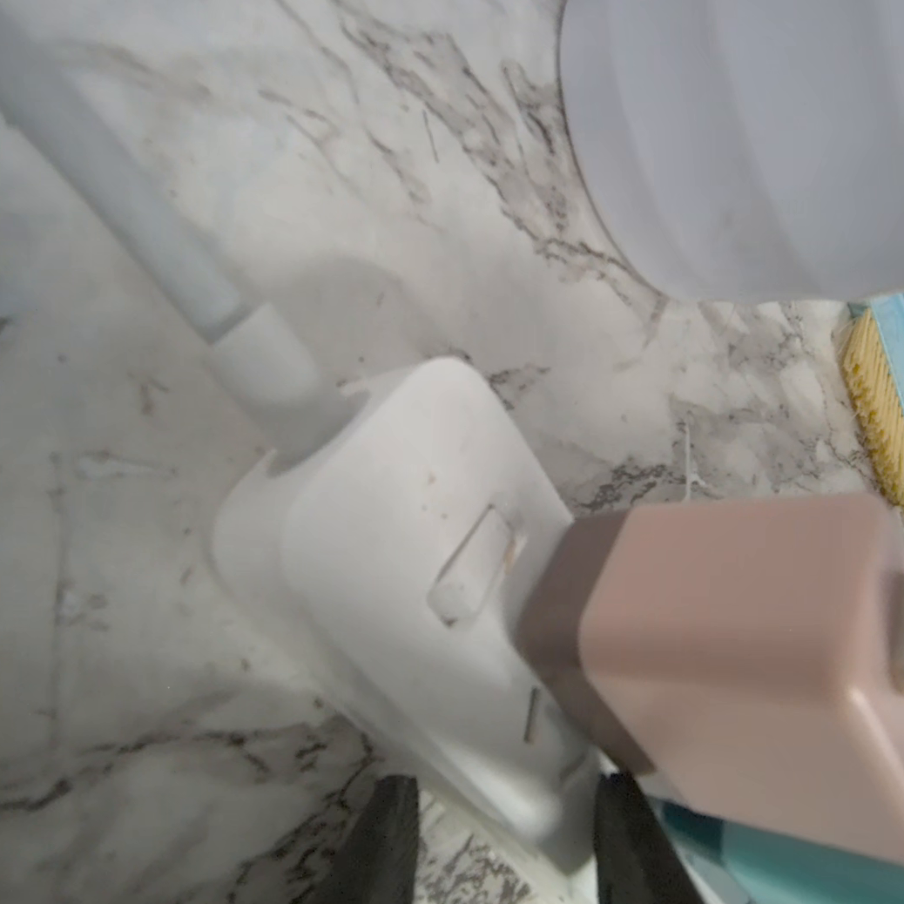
Prompt: If this image were shown on a transparent display and viewed from its back, is the white power strip at pixel (429, 523) to the left or right of the pink charger at pixel (737, 665)?
Response: right

Prompt: If y increases upward from the bottom of the image, is the y of the pink charger at pixel (737, 665) minus the y of the white power strip at pixel (429, 523) negative or positive?
Response: negative

Prompt: Scanning this photo from top to bottom, which do you reach first, the teal charger at pixel (871, 894) or the white power strip at pixel (429, 523)?
Response: the white power strip

Prompt: Which direction, left or right, should a viewer glance to move from the white power strip at pixel (429, 523) over to the teal charger at pixel (871, 894) in this picture?
Response: right

Prompt: If the gripper and the teal charger at pixel (871, 894) were listed in the camera's left-to-right order, would the teal charger at pixel (871, 894) come last?
Response: yes

